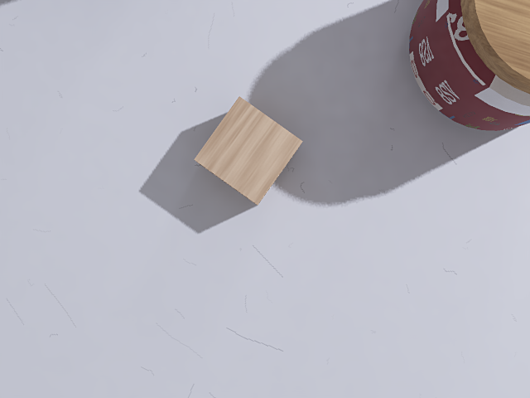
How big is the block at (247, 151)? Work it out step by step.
True span ≈ 3.8 cm
Edge pixels: (226, 182), (271, 118)
Apparent span = √((271 − 226)² + (182 − 118)²) = 78 px
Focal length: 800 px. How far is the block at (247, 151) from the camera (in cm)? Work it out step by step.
Depth = focal length × true span / apparent span = 800 × 3.8 / 78 = 39.0 cm
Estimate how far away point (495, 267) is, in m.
0.434
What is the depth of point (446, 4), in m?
0.344
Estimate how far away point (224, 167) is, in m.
0.395
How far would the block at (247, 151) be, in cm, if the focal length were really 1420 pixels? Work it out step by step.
Depth = focal length × true span / apparent span = 1420 × 3.8 / 78 = 69.2 cm
